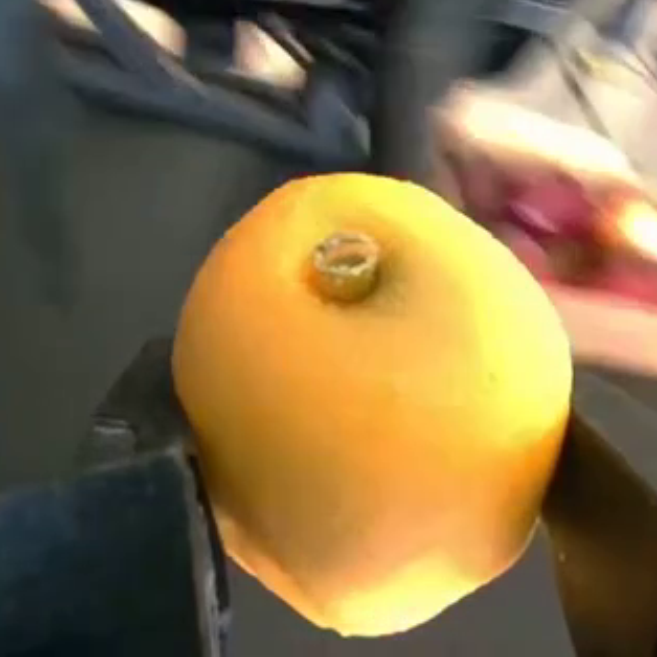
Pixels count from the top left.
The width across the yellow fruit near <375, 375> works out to 54 millimetres.
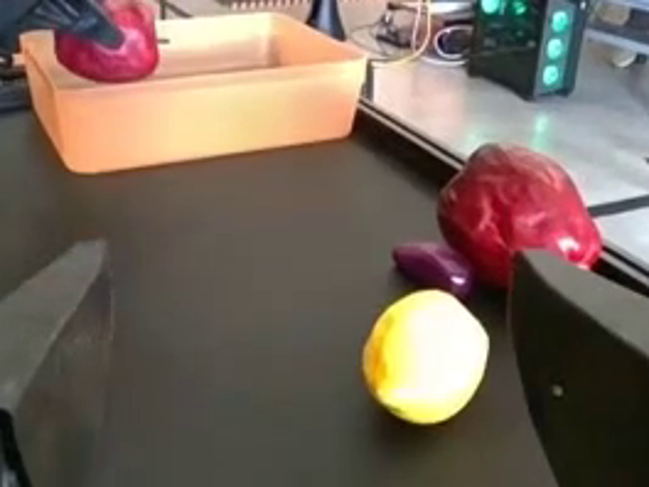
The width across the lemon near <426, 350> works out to 56 millimetres.
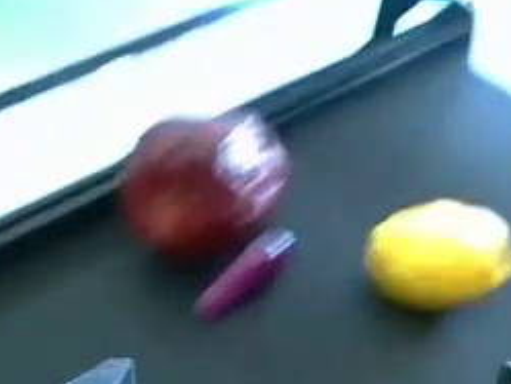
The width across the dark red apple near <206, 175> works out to 88 millimetres.
